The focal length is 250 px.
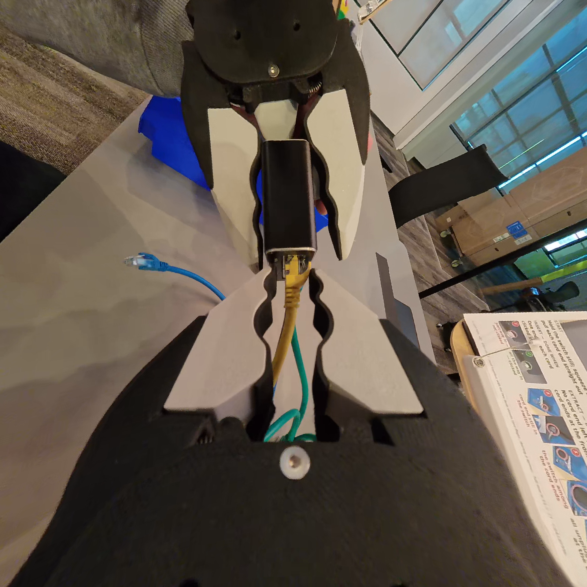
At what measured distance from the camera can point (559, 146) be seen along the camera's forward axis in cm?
451.8

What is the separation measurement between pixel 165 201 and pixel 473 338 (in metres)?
0.454

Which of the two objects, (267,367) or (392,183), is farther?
(392,183)

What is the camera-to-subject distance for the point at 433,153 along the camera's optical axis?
15.537 feet

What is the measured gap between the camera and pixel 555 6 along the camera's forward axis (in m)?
3.118

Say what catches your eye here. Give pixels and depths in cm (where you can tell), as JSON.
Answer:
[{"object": "blue bin", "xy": [168, 133], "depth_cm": 32.2}, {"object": "green cord", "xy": [304, 382]}, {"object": "yellow cord", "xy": [286, 333]}]

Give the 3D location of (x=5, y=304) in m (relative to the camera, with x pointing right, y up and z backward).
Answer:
(-0.239, -0.009, -0.205)

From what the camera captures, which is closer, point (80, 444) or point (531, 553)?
point (531, 553)

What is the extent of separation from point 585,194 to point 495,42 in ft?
9.083

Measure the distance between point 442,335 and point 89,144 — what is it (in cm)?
282.3

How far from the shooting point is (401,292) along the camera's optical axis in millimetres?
663

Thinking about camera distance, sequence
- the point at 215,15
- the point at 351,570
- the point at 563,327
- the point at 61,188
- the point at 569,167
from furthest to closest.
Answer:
1. the point at 569,167
2. the point at 563,327
3. the point at 61,188
4. the point at 215,15
5. the point at 351,570

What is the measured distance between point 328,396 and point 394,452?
0.023 meters

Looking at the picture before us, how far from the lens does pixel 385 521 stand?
42 mm

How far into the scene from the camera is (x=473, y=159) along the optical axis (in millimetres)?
1145

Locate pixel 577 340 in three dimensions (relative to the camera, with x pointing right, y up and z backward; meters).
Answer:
(0.353, -0.059, -0.306)

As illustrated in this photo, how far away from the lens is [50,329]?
8.44 inches

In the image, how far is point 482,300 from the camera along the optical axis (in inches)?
147.50
